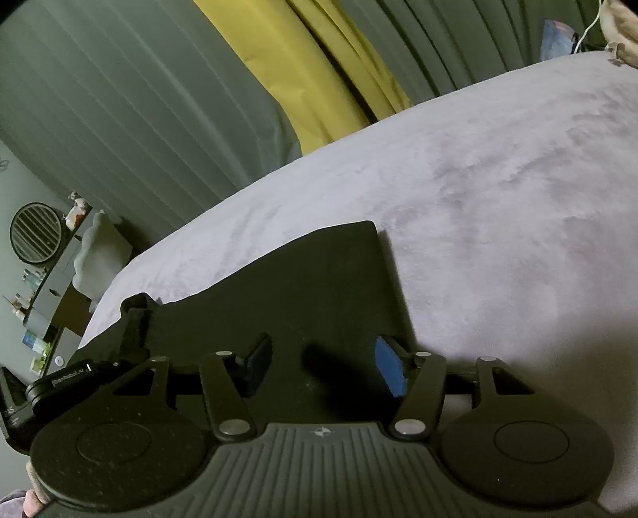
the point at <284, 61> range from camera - 31 inches
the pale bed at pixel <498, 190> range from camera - 8 inches
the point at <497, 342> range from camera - 6 inches
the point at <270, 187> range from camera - 18 inches
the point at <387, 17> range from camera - 27 inches
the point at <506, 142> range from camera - 9 inches
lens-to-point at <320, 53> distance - 31 inches
